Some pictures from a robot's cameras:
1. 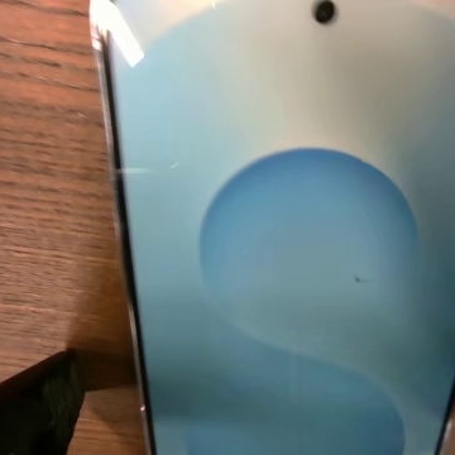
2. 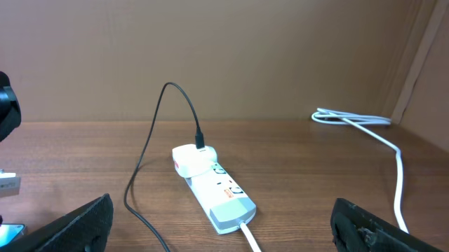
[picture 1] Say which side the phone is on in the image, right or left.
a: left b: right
b
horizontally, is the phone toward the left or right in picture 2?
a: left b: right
a
